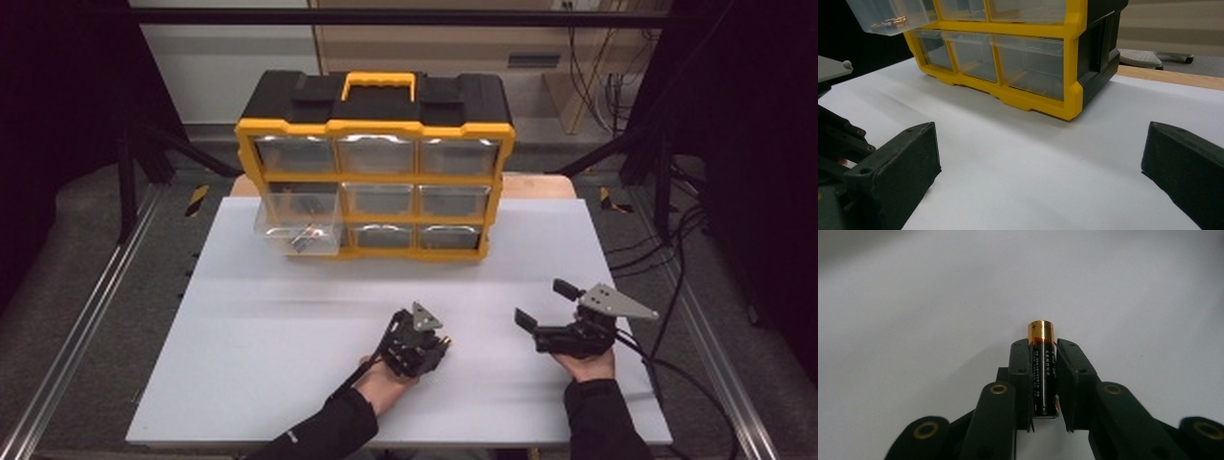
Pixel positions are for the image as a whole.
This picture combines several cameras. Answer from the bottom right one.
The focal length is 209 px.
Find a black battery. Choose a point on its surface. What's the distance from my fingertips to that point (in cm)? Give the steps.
Where the fingertips would meet: at (1038, 358), depth ≈ 11.4 cm
Black battery: at (1043, 374), depth ≈ 9.1 cm
Forward = object depth - fingertip depth = 9.1 - 11.4 = -2.3 cm
Right of the fingertips ≈ 0.0 cm
Down from the fingertips ≈ 0.5 cm
Distance = sqrt(forward^2 + right^2 + down^2) = sqrt((-2.3)^2 + 0.0^2 + 0.5^2) = 2.4 cm
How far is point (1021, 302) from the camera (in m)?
0.133
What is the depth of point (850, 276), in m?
0.128
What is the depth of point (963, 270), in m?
0.138
